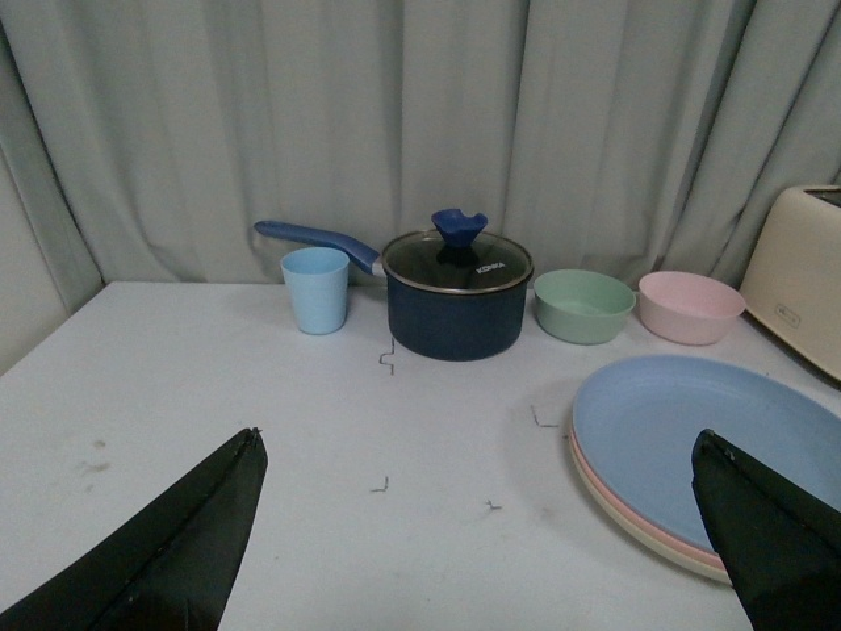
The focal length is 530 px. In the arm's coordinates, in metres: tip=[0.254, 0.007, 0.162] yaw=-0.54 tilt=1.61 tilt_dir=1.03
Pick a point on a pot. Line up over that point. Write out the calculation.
Pot: at (457, 299)
Where the gripper would land: below the picture
Offset right in the picture: about 0.037 m
Offset up in the picture: about 0.392 m
Picture right, in the arm's axes = (cos(yaw), sin(yaw)) = (cos(-0.54), sin(-0.54)) = (0.858, -0.514)
Picture up, in the arm's axes = (-sin(yaw), cos(yaw)) = (0.514, 0.858)
Move = offset right * picture right + offset up * picture up = 0.037 * (0.858, -0.514) + 0.392 * (0.514, 0.858) = (0.233, 0.317) m
Target = tip + move = (0.254, 0.007) + (0.233, 0.317) = (0.487, 0.324) m
Length of the move = sqrt(0.233^2 + 0.317^2) = 0.393 m
Lined up before moving (within 0.02 m)? 0.393 >= 0.02, so no
